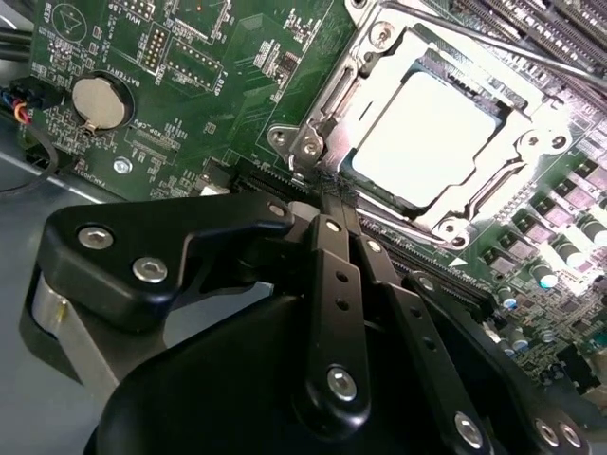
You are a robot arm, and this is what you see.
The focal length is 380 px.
I want to know how far the spot at pixel column 564, row 129 is from the thin metal locking lever near column 493, row 45.
A) 45 mm
B) 90 mm
Answer: A
From this vantage point, how far off is the coin battery near column 97, row 101?
A) 142 mm
B) 254 mm
Answer: A
What is the depth value of the cpu cover near column 353, row 83?
A) 133 mm
B) 273 mm
Answer: A
